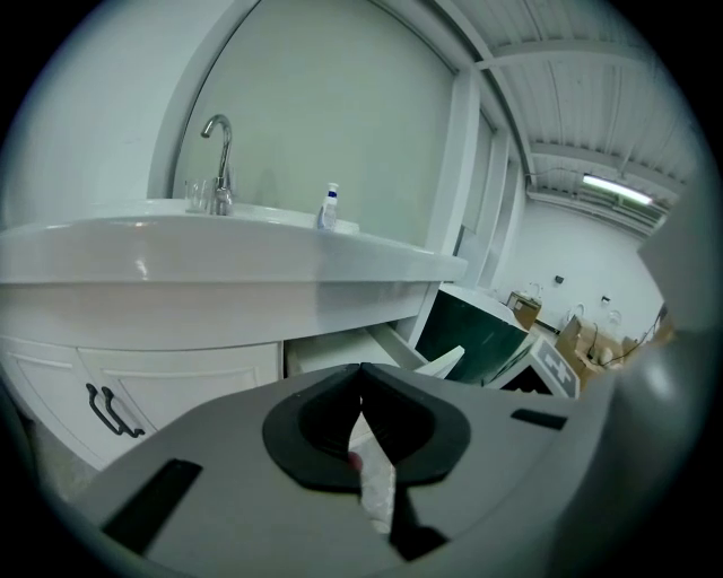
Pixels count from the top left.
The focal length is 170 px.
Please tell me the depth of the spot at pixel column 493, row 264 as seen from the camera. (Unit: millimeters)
2178 millimeters
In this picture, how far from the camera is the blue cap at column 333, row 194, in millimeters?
525 millimeters
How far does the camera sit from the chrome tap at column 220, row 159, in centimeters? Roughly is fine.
32 centimeters
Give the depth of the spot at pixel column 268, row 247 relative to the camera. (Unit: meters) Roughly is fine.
0.12 meters
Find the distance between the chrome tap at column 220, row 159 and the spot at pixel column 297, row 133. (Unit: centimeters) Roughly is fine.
38 centimeters
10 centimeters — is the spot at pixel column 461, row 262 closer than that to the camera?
No
